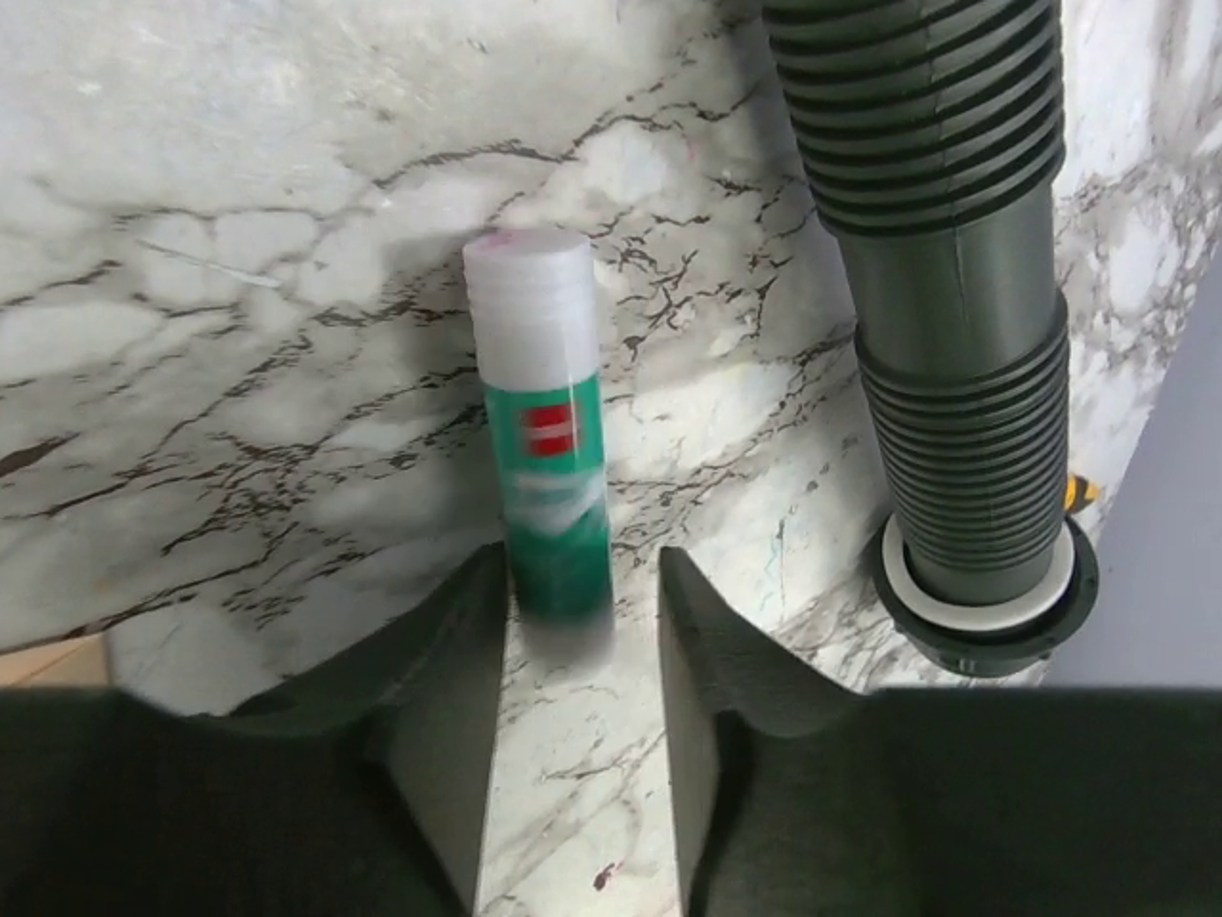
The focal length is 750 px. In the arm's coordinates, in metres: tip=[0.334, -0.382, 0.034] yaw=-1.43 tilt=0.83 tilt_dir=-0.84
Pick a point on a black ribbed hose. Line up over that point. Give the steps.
Black ribbed hose: pixel (927, 119)
Going straight down, the gripper lands at: (583, 562)
Offset right in the picture ≈ 0.050 m
Offset up in the picture ≈ 0.080 m
Picture right, in the arm's axes = (cos(yaw), sin(yaw)) = (cos(-1.43), sin(-1.43)) = (0.140, -0.990)
Picture up, in the arm's axes = (-sin(yaw), cos(yaw)) = (0.990, 0.140)
Move = offset right × picture right + offset up × picture up = 0.050 × (0.140, -0.990) + 0.080 × (0.990, 0.140) = (0.086, -0.038) m
New position = tip + move = (0.334, -0.382) + (0.086, -0.038) = (0.420, -0.420) m
Distance to move = √(0.086² + (-0.038)²) = 0.094 m
Lined up already (within 0.02 m)? 0.094 ≥ 0.02, so no
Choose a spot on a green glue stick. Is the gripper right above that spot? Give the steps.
Green glue stick: pixel (527, 276)
Going straight down, the gripper lands at: (583, 562)
Offset right in the picture ≈ -0.015 m
Offset up in the picture ≈ 0.060 m
Picture right, in the arm's axes = (cos(yaw), sin(yaw)) = (cos(-1.43), sin(-1.43)) = (0.140, -0.990)
Picture up, in the arm's axes = (-sin(yaw), cos(yaw)) = (0.990, 0.140)
Move = offset right × picture right + offset up × picture up = -0.015 × (0.140, -0.990) + 0.060 × (0.990, 0.140) = (0.057, 0.023) m
New position = tip + move = (0.334, -0.382) + (0.057, 0.023) = (0.391, -0.359) m
Distance to move = √(0.057² + 0.023²) = 0.061 m
Lined up (within 0.02 m)? 0.061 ≥ 0.02, so no
